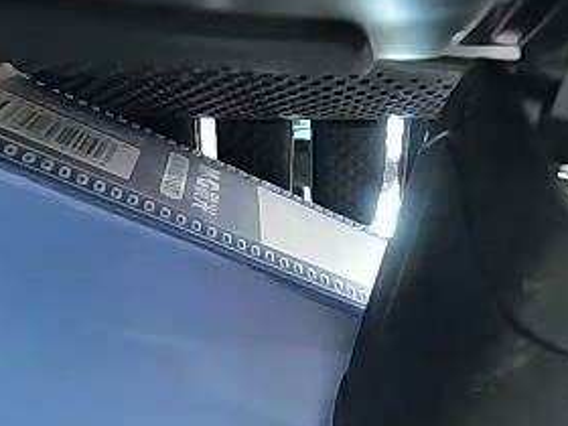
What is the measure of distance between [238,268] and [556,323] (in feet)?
0.146

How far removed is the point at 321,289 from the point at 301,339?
10 millimetres

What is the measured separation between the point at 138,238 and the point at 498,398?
0.173 feet

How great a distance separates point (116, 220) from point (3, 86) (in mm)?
29

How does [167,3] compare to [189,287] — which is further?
[189,287]

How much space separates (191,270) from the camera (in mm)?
90

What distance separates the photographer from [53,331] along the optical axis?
4.19 inches

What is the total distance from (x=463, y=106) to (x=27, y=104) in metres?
0.067

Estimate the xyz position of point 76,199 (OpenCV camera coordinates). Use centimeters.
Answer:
(-3.0, -0.2, 9.0)

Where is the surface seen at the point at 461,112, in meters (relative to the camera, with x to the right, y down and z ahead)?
(0.019, -0.011, 0.066)

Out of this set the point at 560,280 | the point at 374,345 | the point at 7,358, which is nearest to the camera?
the point at 560,280

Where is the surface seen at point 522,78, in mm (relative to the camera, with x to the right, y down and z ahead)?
(24, -13, 61)

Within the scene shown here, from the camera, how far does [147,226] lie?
0.288 feet

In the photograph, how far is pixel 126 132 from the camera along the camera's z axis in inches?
4.03

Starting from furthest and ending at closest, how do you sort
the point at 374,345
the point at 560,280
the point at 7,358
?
the point at 7,358 > the point at 374,345 > the point at 560,280

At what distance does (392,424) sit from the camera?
0.249 feet

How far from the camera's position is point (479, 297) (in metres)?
0.061

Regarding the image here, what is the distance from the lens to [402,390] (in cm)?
7.3

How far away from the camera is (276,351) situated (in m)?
0.096

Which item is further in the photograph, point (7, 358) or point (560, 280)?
point (7, 358)

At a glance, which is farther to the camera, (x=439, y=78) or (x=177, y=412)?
(x=177, y=412)

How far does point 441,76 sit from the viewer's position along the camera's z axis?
8.7cm

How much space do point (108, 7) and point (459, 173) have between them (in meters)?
0.038
